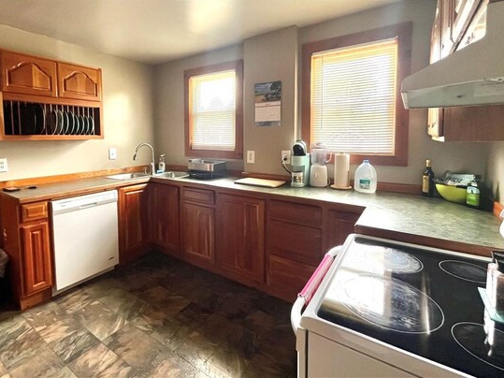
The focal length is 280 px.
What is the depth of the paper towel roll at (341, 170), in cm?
230.1
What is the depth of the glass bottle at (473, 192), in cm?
169.2
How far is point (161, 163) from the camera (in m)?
3.529
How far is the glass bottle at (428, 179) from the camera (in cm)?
202.5
